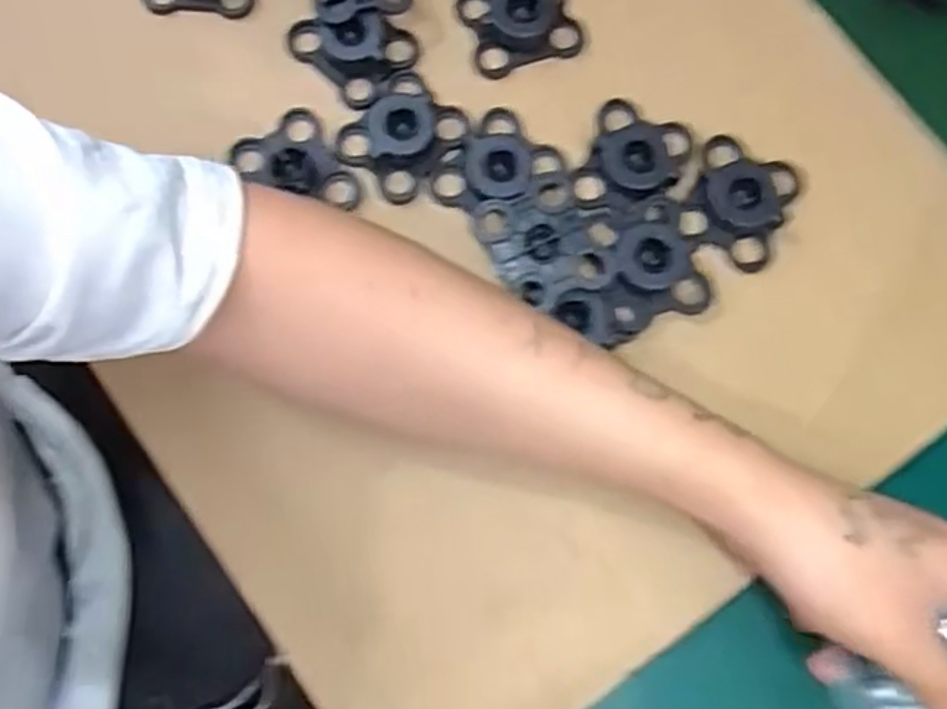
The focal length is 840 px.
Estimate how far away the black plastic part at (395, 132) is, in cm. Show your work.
Opposite edges: (371, 93), (460, 165)
Physical size ~ 5.6 cm
Size in the image = sqrt((460 - 371)**2 + (165 - 93)**2) = 114 px
Depth = focal length * physical size / size in the image = 840 * 5.6 / 114 = 41.3 cm
